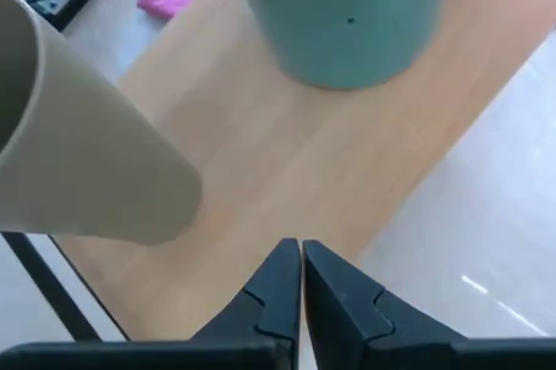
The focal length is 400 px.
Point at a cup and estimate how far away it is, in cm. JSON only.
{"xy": [17, 141], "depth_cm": 10.9}
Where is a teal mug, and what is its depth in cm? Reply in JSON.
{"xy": [347, 25], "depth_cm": 16.6}
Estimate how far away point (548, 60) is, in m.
0.348
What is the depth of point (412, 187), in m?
0.206
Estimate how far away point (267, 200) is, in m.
0.220
